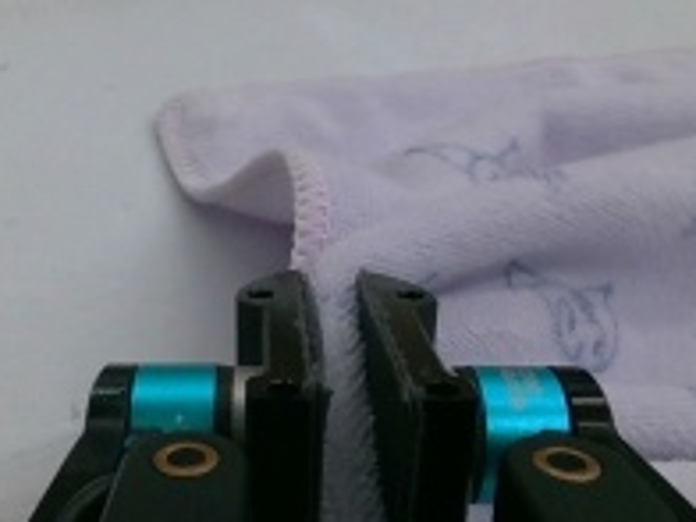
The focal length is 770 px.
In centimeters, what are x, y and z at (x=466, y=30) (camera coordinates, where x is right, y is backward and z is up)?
(3.9, -27.1, 7.7)

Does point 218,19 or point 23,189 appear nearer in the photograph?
point 23,189

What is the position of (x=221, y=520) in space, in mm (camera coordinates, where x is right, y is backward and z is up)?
(-10, -60, -21)

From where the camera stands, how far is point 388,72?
0.24 metres

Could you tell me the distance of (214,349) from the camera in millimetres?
152

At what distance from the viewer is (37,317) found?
0.481 feet

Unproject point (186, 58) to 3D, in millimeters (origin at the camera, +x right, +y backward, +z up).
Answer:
(-47, -223, 59)

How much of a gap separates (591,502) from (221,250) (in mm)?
118

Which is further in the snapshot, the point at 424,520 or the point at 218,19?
the point at 218,19

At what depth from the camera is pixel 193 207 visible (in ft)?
0.59

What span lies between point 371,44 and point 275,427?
7.62 inches

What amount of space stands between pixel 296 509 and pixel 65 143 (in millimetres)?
135

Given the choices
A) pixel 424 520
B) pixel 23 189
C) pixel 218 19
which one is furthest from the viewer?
pixel 218 19

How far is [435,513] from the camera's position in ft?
0.26

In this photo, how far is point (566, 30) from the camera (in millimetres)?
288

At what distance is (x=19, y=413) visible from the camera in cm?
13.1

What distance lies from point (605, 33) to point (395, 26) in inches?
3.17

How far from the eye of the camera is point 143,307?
0.509 feet

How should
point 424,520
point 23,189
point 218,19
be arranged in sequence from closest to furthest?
point 424,520 → point 23,189 → point 218,19

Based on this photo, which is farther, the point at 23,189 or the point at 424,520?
the point at 23,189

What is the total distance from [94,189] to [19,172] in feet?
0.06

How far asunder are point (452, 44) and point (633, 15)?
8.8 cm

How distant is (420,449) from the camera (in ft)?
0.26
